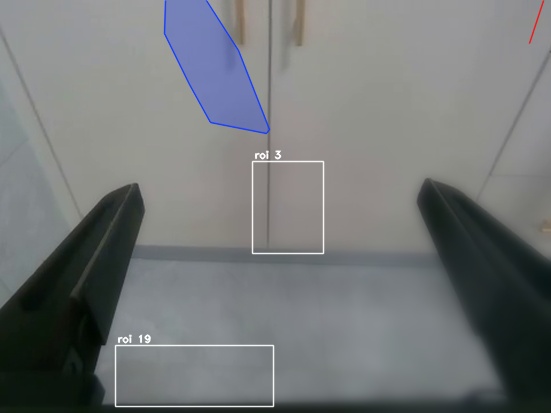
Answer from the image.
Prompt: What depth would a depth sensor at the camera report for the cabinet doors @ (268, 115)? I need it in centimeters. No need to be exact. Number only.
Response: 63

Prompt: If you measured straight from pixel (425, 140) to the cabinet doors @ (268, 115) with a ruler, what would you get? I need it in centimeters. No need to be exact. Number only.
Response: 28

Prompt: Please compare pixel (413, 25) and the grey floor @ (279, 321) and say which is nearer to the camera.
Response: pixel (413, 25)

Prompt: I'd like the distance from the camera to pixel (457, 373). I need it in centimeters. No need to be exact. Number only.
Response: 79

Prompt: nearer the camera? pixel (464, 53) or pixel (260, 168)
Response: pixel (464, 53)

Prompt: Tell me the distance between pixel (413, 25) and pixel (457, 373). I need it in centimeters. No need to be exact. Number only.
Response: 68

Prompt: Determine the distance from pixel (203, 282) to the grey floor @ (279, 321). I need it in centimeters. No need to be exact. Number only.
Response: 22

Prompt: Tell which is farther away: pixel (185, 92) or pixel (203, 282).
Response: pixel (203, 282)

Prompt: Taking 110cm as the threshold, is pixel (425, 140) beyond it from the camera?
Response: Nope

